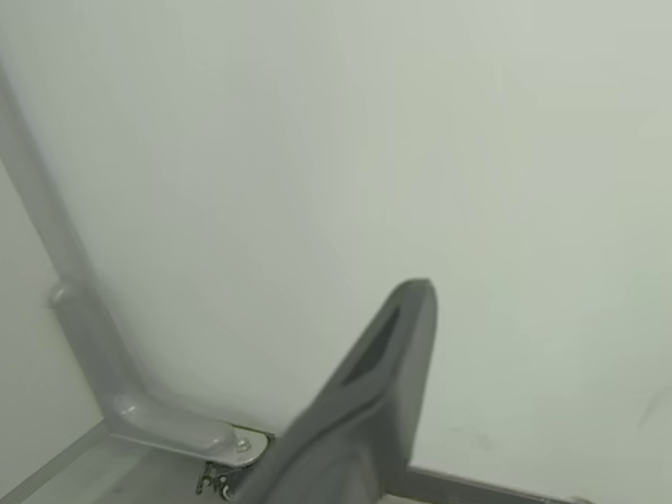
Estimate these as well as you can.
Query: What is the distance between the camera and the white wall at pixel (613, 62) (cm)? Number only.
Result: 37.9
Query: the spot at (135, 151) or the spot at (641, 475) nearer to camera
Result: spot at (641, 475)
Query: What's the 3D distance the spot at (142, 187) to the white wall at pixel (613, 62) (cm)? Number only.
Result: 47.3
Query: Between the spot at (341, 98) and the spot at (142, 187), which is further from where the shot was taken?
Result: spot at (142, 187)
Query: What's the distance to the spot at (450, 264) from the camera position (cm)? Number only.
Result: 53.2
